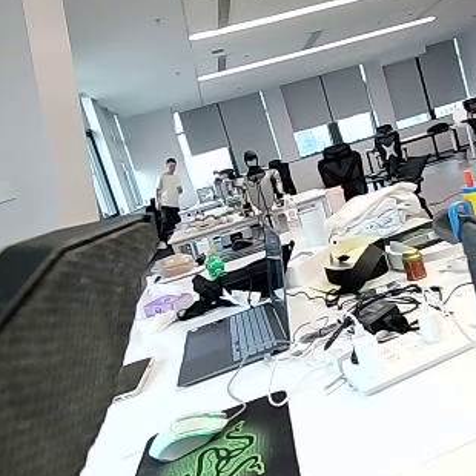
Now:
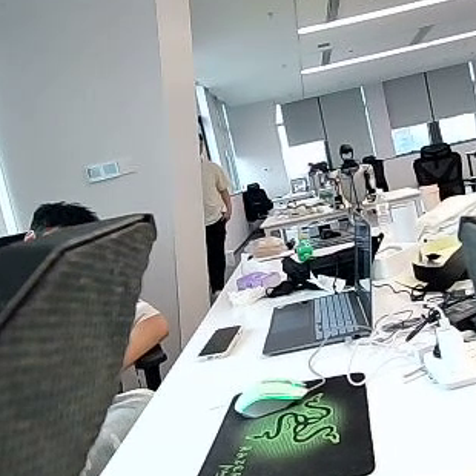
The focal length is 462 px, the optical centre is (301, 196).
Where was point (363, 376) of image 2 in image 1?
[284, 395]
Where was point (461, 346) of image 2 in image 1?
[376, 348]
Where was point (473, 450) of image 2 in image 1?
[397, 457]
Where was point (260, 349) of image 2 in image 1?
[174, 380]
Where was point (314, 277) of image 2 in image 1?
[227, 293]
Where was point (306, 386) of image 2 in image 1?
[226, 415]
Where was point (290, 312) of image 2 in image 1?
[205, 334]
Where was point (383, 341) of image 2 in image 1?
[301, 353]
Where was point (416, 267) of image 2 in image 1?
[329, 271]
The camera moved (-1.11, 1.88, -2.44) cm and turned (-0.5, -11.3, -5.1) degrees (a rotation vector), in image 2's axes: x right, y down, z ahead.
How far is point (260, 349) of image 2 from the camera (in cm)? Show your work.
Same point in image 1: (174, 380)
Lens distortion: small
With the camera's turn undone = (174, 380) rotated by (0.5, 11.3, 5.1) degrees = (253, 361)
Disparity in y = 361 - 349 = 12 px
Pixels from centre = 361 - 196 = 165 px
Depth = (focal length * move down - pixels from centre * move ahead) / disparity = (462 * 1.88 - 165 * (-2.44)) / 12 = (868.56 - (-402.6)) / 12 = 1271.16 / 12 = 105.9 cm
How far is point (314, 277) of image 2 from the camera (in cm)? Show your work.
Same point in image 1: (227, 293)
Lens distortion: small
With the camera's turn undone = (227, 293) rotated by (0.5, 11.3, 5.1) degrees = (311, 285)
Disparity in y = 285 - 277 = 8 px, too small to triangulate
Depth ≈ 143.0 cm
